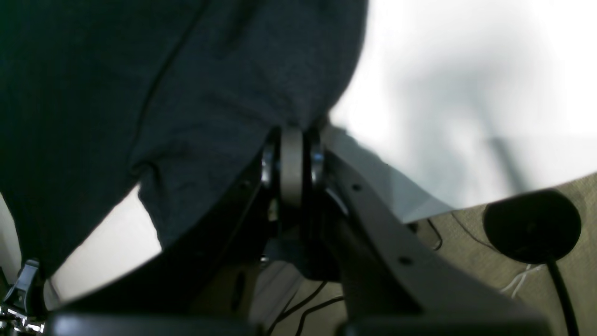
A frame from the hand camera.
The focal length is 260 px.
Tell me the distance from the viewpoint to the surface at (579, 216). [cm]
62.0

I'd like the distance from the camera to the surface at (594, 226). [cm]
63.0

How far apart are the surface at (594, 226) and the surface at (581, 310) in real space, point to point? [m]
0.263

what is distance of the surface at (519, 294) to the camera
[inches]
29.9

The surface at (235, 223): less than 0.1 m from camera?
yes

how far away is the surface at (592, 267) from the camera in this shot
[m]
0.656

